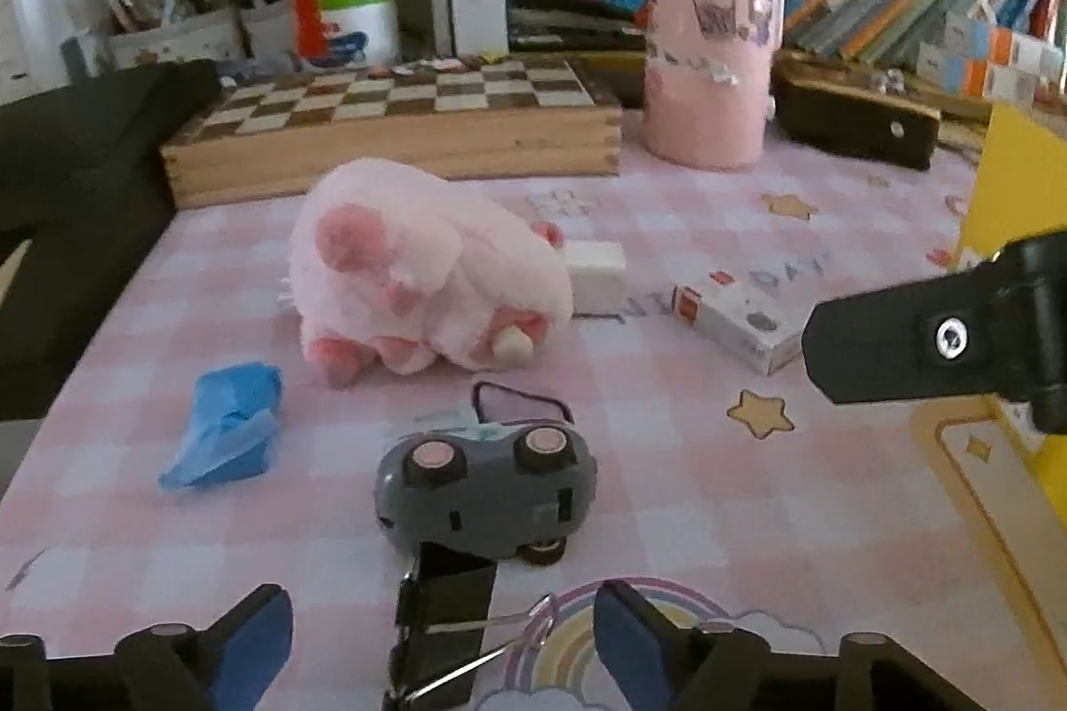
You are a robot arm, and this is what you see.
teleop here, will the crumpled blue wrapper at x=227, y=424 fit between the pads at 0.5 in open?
nope
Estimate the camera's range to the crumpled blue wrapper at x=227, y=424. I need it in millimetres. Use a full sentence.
The estimated depth of the crumpled blue wrapper at x=227, y=424 from the camera is 225 mm.
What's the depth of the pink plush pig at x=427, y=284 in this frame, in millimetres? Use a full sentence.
The camera sees the pink plush pig at x=427, y=284 at a depth of 229 mm.
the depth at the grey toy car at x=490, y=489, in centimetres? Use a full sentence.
The grey toy car at x=490, y=489 sits 18.2 cm from the camera.
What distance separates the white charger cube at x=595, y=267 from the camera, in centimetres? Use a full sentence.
The camera is separated from the white charger cube at x=595, y=267 by 27.6 cm.
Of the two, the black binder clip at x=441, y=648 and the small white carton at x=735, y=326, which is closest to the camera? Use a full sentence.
In the comparison between the black binder clip at x=441, y=648 and the small white carton at x=735, y=326, the closer to the camera is the black binder clip.
